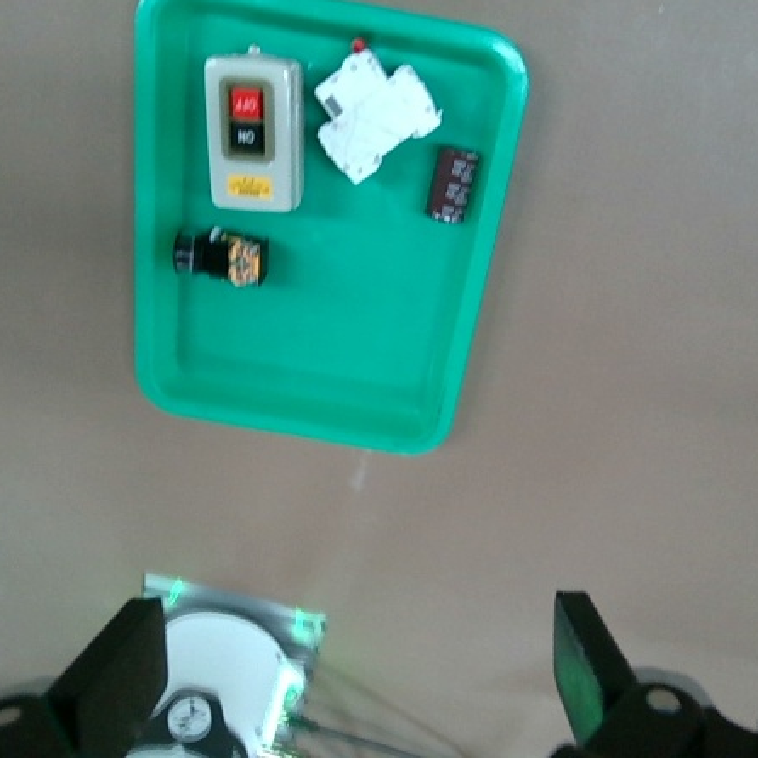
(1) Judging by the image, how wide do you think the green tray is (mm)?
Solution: 262 mm.
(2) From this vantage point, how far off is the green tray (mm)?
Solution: 554 mm.
